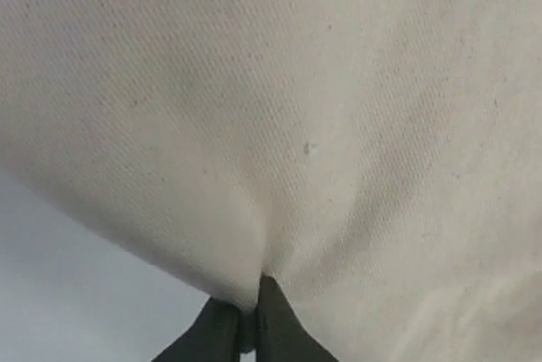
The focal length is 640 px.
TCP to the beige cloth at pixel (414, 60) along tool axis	4 centimeters
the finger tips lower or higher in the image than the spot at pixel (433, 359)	Higher
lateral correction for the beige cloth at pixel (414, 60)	Right
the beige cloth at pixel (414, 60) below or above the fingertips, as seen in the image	Above
